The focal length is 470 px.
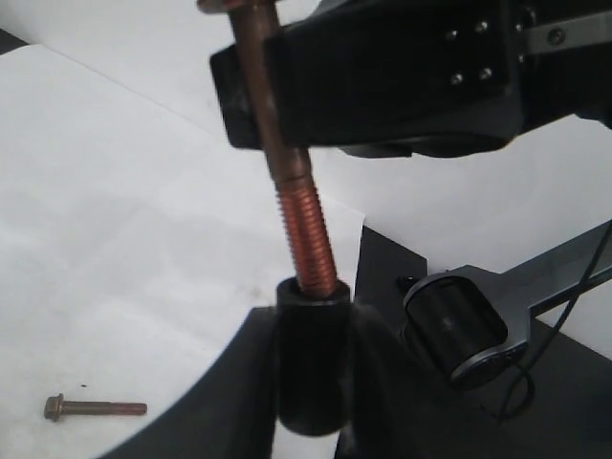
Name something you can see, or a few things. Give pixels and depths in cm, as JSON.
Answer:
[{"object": "short black sleeve", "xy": [312, 364], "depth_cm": 10.5}]

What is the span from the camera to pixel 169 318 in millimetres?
455

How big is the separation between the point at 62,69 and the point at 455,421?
75.4 cm

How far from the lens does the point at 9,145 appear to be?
52.7cm

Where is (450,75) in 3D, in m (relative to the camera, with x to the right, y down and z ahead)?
(0.032, -0.030, 0.105)

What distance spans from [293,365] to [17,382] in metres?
0.34

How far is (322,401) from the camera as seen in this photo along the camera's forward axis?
107 millimetres

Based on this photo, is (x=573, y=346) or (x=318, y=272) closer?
(x=318, y=272)

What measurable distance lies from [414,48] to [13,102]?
24.49 inches

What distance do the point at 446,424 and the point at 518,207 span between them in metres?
0.61

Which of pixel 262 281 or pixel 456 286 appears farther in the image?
pixel 262 281

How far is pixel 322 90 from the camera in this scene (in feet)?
0.35

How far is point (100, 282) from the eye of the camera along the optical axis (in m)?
0.45

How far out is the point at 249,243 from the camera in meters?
0.59

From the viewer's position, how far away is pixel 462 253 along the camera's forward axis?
2.225 ft

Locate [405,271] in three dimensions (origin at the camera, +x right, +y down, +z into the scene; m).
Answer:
(0.136, 0.085, 0.646)

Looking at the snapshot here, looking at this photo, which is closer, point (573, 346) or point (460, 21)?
point (460, 21)

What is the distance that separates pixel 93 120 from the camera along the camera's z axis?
628 millimetres
